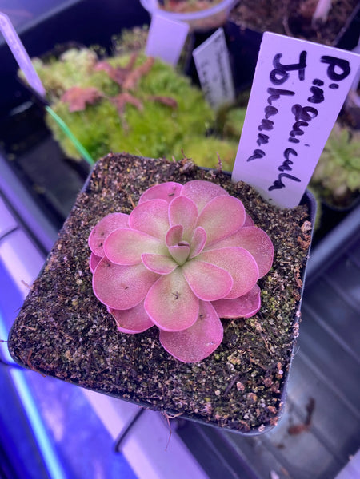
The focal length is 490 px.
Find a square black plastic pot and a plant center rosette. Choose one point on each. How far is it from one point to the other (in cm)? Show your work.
Square black plastic pot: at (114, 355), depth: about 13.9 cm
Plant center rosette: at (180, 265), depth: about 14.4 cm
Offset in the image plane: about 3.1 cm
Depth offset = 14.4 - 13.9 = 0.5 cm
Straight-line distance = sqrt(offset in the image plane^2 + depth offset^2) = sqrt(3.1^2 + 0.5^2) = 3.1 cm
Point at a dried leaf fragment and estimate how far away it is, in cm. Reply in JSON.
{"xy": [81, 97], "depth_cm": 21.9}
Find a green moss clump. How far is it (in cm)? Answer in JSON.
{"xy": [134, 120], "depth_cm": 21.7}
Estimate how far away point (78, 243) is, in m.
0.16
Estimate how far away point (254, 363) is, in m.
0.14
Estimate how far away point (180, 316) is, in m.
0.13
